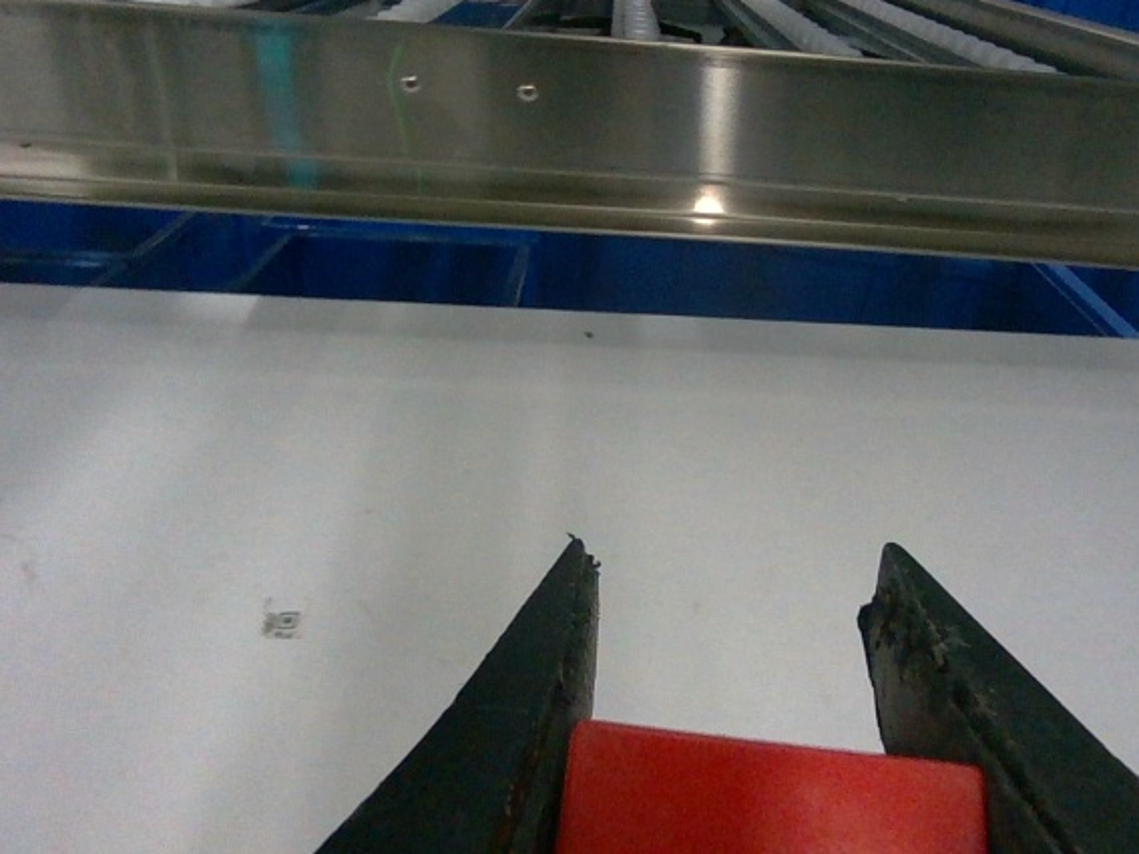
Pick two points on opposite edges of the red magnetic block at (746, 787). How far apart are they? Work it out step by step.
True span ~ 3.7 cm
Endpoints: (565, 787), (983, 787)
Apparent span = 983 - 565 = 418 px
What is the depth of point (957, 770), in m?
0.073
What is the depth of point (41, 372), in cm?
43.6
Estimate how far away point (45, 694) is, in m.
0.303
